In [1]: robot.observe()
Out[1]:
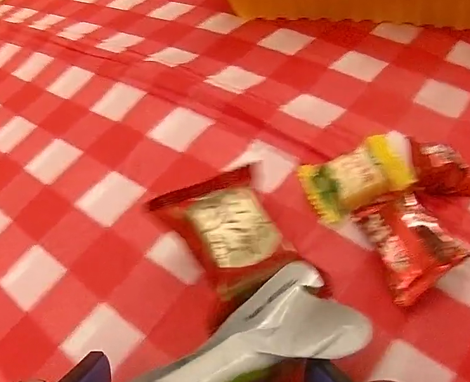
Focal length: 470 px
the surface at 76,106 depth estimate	29 centimeters
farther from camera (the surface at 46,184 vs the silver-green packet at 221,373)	The surface at 46,184
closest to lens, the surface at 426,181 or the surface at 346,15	The surface at 426,181
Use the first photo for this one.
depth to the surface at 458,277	18 centimeters
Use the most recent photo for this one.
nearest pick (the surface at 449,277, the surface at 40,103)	The surface at 449,277
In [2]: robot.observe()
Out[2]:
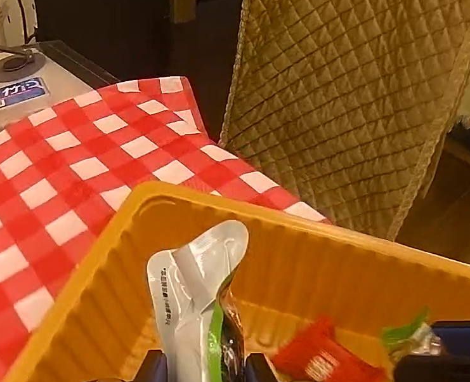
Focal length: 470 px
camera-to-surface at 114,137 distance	47 centimeters
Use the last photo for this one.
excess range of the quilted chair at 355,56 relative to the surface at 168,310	58 centimeters
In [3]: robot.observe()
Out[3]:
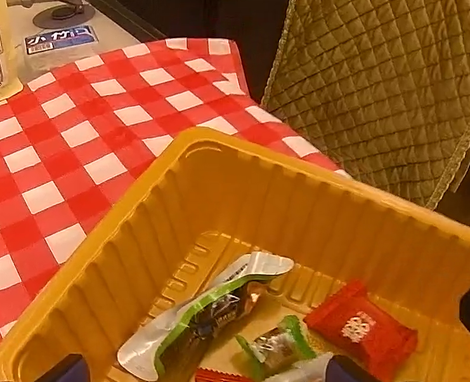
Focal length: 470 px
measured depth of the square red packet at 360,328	26 centimeters
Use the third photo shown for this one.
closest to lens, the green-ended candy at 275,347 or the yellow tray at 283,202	The green-ended candy
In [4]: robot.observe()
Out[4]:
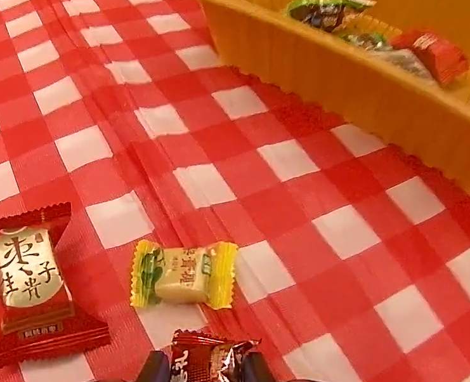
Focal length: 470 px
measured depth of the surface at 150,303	20 centimeters
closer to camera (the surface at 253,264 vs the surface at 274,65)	The surface at 253,264
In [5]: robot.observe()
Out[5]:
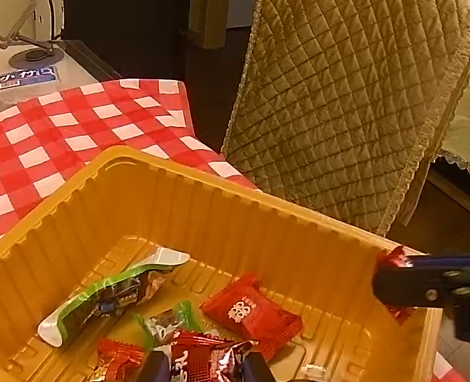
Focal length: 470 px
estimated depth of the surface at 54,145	48 centimeters
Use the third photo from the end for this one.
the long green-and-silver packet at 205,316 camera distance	25 centimeters
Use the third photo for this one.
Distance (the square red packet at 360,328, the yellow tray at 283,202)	10 centimeters
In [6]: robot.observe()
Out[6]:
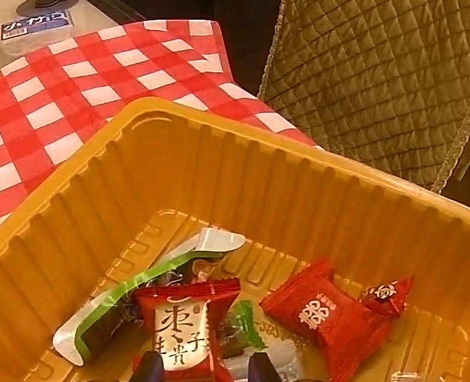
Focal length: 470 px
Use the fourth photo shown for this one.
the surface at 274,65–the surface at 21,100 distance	16 centimeters
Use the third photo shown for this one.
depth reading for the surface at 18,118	42 centimeters
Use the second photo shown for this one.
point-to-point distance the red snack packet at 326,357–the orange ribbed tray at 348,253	6 centimeters
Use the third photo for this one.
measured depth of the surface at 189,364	26 centimeters
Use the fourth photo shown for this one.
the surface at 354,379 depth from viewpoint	19 centimeters
